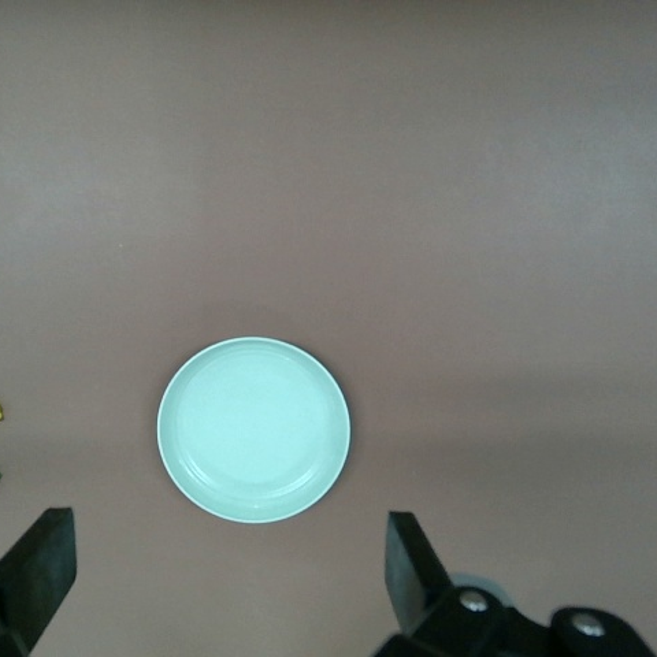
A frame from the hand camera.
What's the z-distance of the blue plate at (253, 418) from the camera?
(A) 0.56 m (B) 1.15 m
A
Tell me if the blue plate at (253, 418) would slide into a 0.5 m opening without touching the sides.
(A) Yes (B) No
A
